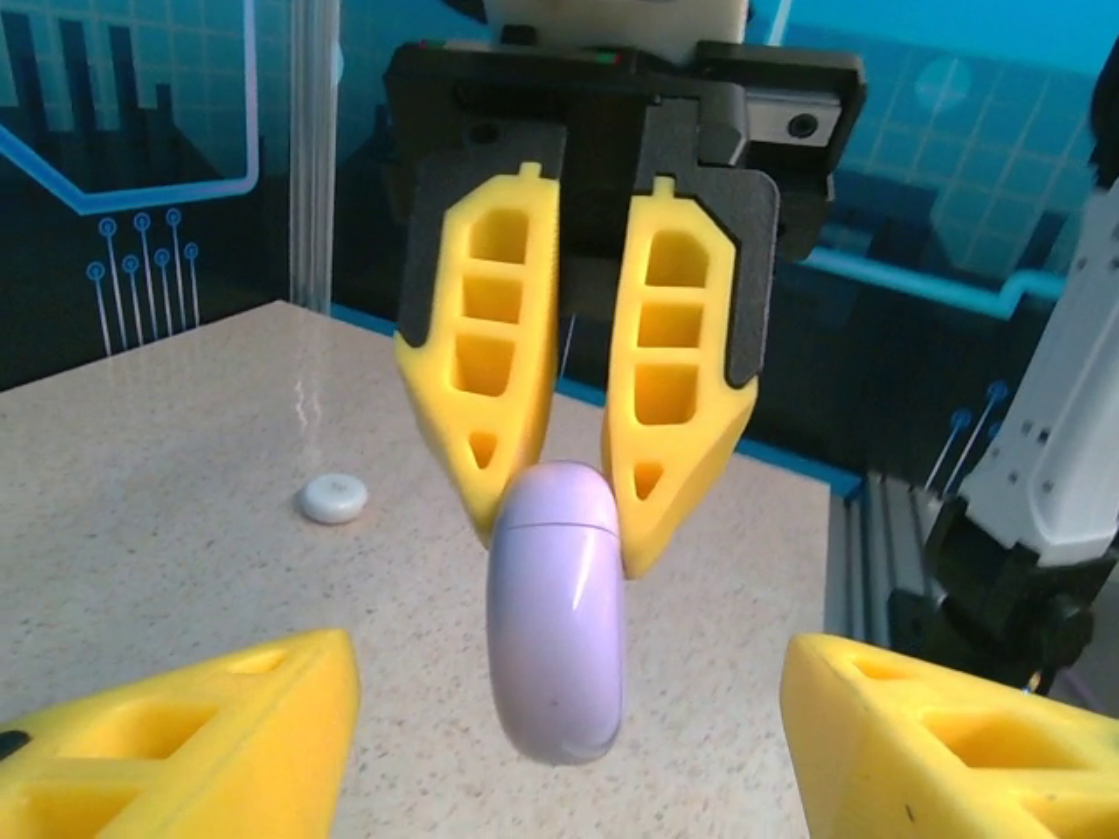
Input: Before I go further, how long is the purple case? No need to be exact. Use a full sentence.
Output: The longest visible dimension of the purple case is 0.04 meters.
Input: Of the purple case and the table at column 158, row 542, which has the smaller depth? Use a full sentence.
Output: In the depth comparison of the purple case and the table, the closer one is the purple case.
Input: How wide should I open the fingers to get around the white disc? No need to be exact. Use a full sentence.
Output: The white disc is approximately 0.05 meters in width.
